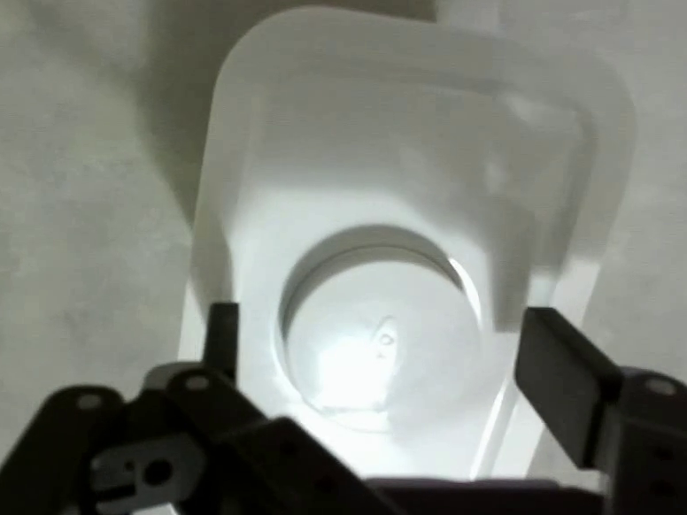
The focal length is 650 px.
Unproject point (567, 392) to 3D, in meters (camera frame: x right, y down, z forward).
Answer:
(0.047, 0.029, 0.145)

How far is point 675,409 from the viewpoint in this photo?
0.395ft

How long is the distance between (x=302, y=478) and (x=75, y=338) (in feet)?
0.958

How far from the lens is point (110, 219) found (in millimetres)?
324

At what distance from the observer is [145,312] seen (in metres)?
0.342

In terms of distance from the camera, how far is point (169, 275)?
336mm

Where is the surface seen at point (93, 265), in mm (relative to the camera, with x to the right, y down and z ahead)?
(-132, 4, 330)

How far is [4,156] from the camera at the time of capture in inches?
12.15

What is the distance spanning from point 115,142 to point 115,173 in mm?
16

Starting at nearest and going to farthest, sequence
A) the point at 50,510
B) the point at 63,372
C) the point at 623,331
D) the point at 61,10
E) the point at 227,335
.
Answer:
1. the point at 50,510
2. the point at 227,335
3. the point at 61,10
4. the point at 63,372
5. the point at 623,331

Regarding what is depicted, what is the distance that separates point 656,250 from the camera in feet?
1.179

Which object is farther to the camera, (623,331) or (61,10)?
(623,331)

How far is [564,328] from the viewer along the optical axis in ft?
0.498

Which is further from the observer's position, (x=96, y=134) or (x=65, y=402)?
(x=96, y=134)

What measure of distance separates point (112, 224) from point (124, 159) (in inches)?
1.36

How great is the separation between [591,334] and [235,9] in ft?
0.831

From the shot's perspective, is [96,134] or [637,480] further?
[96,134]

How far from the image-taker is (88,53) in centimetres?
29.7

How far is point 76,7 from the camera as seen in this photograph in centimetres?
29.1

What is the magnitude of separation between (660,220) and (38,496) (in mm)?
341

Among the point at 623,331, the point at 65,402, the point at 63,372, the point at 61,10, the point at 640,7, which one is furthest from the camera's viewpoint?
the point at 623,331

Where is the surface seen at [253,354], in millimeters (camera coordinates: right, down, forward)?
(-28, 30, 198)

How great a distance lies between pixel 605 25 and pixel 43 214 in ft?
0.941
